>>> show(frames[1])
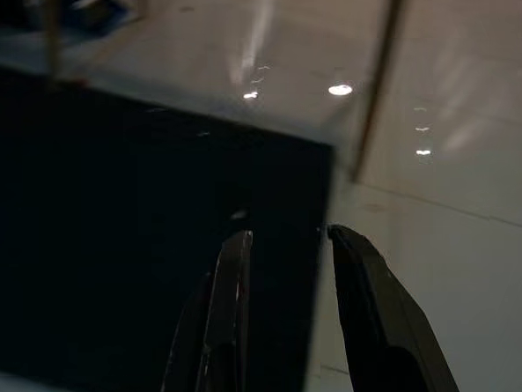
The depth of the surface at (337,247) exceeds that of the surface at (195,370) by 0.036 m.
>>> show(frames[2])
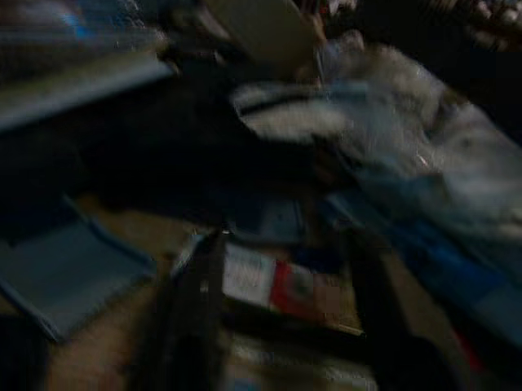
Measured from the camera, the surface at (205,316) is 0.073 m away.
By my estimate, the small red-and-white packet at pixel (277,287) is 0.135 m from the camera.
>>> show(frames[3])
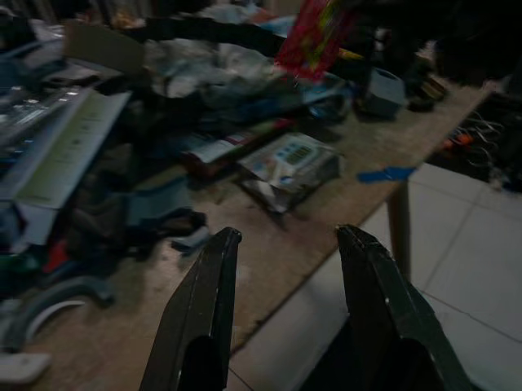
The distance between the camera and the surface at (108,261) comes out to 0.262 m.
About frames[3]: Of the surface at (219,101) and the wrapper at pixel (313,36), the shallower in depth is the wrapper at pixel (313,36).
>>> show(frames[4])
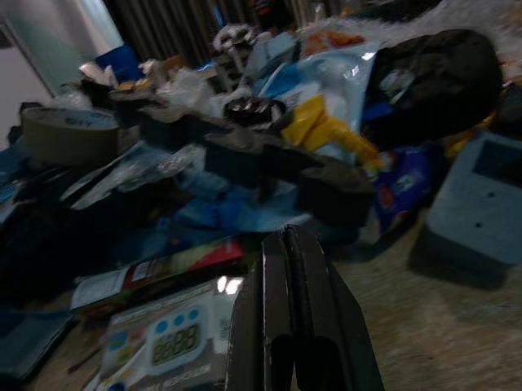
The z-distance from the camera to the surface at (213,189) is 0.255 m.
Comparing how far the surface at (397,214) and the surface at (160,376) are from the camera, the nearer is the surface at (160,376).
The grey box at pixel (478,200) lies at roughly 0.182 m from the camera.
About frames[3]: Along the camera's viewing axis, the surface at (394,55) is 0.495 m out.
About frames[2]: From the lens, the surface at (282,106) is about 0.168 m away.
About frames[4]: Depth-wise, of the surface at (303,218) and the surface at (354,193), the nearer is the surface at (354,193).
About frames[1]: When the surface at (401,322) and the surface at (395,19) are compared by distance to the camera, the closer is the surface at (401,322).
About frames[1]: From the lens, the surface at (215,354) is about 0.066 m away.
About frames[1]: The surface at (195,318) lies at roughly 0.075 m from the camera.
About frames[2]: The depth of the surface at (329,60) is 0.197 m.
